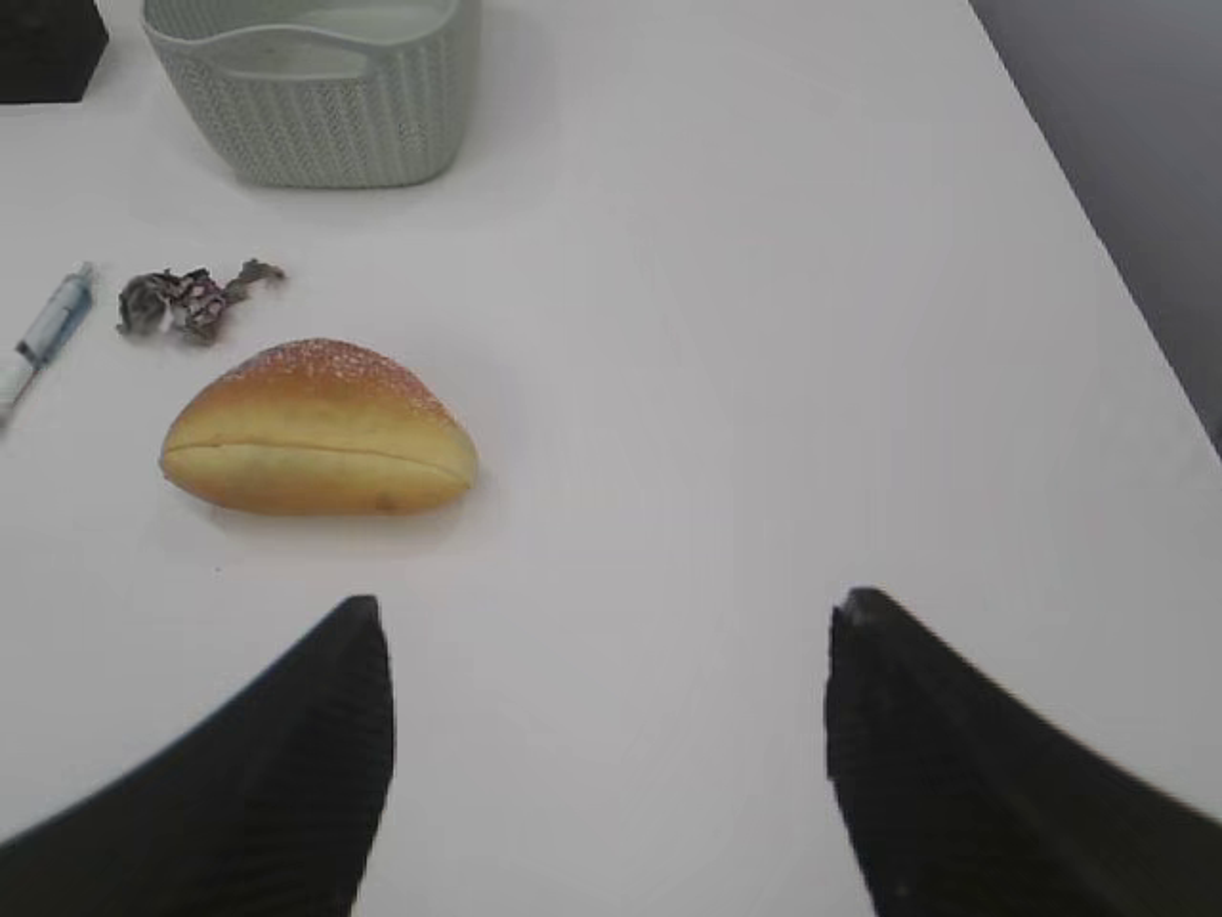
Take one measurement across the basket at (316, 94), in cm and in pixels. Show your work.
Physical size ≈ 13.9 cm
Endpoints: (178, 93), (470, 93)
Apparent size = 470 − 178 = 292 px
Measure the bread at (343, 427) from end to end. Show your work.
Physical size ≈ 10.6 cm
Endpoints: (170, 427), (461, 427)
Apparent size = 461 − 170 = 291 px
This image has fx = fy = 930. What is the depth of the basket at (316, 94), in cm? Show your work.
Distance = focal length × physical size ÷ apparent size = 930 × 13.9 ÷ 292 = 44.3 cm
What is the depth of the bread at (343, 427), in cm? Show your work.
Distance = focal length × physical size ÷ apparent size = 930 × 10.6 ÷ 291 = 33.9 cm
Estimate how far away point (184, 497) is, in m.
0.387
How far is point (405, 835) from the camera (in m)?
0.312
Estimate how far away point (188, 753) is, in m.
0.081
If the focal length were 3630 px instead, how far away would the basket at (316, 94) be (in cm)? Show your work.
Distance = focal length × physical size ÷ apparent size = 3630 × 13.9 ÷ 292 = 172.8 cm
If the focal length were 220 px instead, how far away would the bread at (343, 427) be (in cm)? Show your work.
Distance = focal length × physical size ÷ apparent size = 220 × 10.6 ÷ 291 = 8.0 cm
